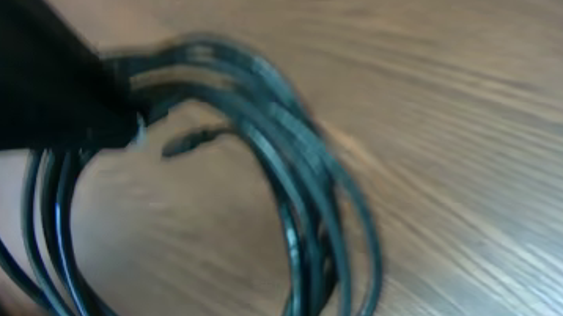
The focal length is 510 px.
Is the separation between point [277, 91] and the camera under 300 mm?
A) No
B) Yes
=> B
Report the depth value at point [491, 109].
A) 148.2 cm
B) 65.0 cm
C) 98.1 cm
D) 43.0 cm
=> D
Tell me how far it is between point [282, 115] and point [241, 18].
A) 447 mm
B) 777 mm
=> A
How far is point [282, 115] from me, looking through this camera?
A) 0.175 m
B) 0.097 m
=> A
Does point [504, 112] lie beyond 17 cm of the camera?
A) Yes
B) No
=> A
